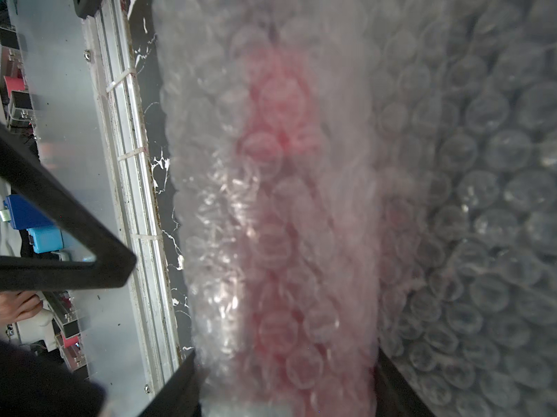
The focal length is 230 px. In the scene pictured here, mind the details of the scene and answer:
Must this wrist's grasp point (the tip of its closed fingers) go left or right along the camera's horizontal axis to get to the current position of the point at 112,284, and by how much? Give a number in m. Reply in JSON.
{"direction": "left", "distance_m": 0.076}

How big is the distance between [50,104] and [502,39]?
1.880 ft

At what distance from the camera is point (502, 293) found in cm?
6.6

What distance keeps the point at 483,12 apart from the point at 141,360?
0.403 metres

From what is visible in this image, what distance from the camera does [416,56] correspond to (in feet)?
0.232

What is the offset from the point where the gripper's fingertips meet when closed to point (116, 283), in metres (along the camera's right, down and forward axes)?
(-0.074, -0.022, 0.009)

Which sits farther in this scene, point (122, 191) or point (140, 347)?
point (140, 347)

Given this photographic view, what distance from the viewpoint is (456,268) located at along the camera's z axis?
7.2 cm

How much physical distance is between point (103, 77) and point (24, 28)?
1.261 feet

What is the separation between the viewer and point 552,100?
2.14 inches

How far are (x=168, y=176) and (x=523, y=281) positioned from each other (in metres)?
0.202

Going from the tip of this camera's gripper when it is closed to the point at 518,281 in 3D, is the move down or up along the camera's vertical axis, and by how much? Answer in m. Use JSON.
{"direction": "up", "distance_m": 0.032}

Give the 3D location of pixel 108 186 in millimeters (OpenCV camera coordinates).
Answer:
(-193, -23, 277)

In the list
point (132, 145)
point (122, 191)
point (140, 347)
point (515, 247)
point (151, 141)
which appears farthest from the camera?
point (140, 347)

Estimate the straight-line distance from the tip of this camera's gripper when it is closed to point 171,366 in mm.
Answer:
217

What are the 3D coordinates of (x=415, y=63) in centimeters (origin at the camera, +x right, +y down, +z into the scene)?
(4.3, -4.2, 7.1)

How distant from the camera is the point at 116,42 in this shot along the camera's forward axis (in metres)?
0.208

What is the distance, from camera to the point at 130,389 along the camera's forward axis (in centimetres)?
36.3

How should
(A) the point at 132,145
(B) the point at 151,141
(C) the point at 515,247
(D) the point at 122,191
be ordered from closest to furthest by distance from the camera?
(C) the point at 515,247 < (B) the point at 151,141 < (A) the point at 132,145 < (D) the point at 122,191

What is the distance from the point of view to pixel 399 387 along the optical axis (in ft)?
0.217

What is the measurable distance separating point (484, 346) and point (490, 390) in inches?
0.55

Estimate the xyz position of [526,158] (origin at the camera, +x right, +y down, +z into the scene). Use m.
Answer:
(0.065, -0.012, 0.059)

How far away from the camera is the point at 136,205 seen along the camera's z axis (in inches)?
9.33

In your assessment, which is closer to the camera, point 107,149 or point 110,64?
point 110,64

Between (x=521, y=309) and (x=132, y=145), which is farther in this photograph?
(x=132, y=145)

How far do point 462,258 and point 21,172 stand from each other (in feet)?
0.506

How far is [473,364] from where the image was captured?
0.073 meters
